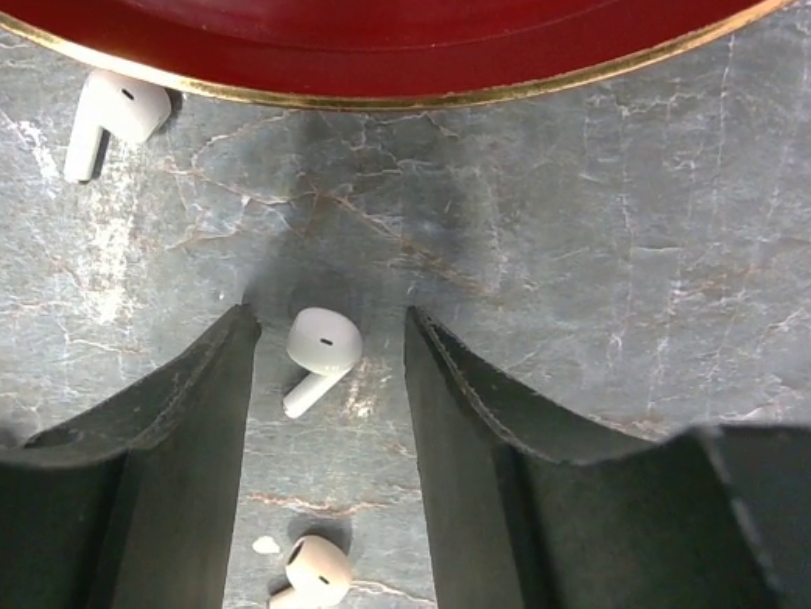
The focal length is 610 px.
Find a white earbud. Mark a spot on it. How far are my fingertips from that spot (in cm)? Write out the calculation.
Where the fingertips would meet: at (328, 321), depth ≈ 14.9 cm
White earbud: at (324, 340), depth ≈ 15.2 cm
Ahead = object depth − fingertip depth = 15.2 − 14.9 = 0.3 cm
Right of the fingertips ≈ -0.1 cm
Down from the fingertips ≈ 0.5 cm
Total distance = √(ahead² + right² + down²) = √(0.3² + (-0.1)² + 0.5²) = 0.6 cm
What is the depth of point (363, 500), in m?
0.169
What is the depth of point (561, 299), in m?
0.152
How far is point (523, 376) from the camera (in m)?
0.158
